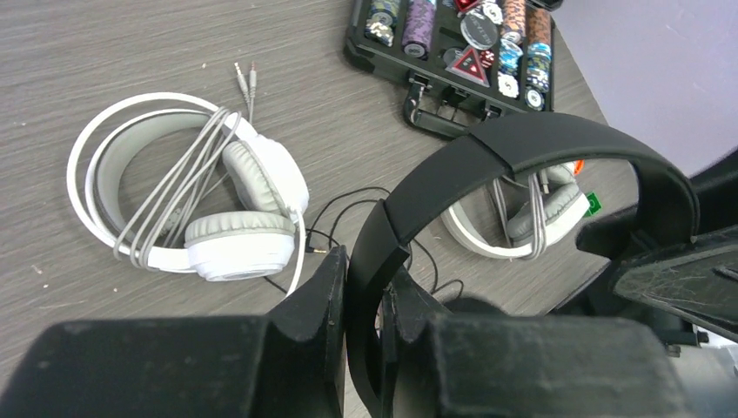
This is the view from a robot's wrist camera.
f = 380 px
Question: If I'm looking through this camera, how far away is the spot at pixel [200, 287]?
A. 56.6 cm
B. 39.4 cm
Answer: B. 39.4 cm

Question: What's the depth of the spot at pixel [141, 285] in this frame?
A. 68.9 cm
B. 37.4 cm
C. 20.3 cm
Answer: B. 37.4 cm

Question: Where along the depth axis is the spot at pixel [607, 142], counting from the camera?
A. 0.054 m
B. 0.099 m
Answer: B. 0.099 m

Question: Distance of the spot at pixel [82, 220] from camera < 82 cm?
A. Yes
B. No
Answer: A. Yes

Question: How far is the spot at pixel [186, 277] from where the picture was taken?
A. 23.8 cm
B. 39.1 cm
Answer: B. 39.1 cm

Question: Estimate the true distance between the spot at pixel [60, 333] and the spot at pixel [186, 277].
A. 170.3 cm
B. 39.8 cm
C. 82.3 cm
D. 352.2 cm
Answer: B. 39.8 cm

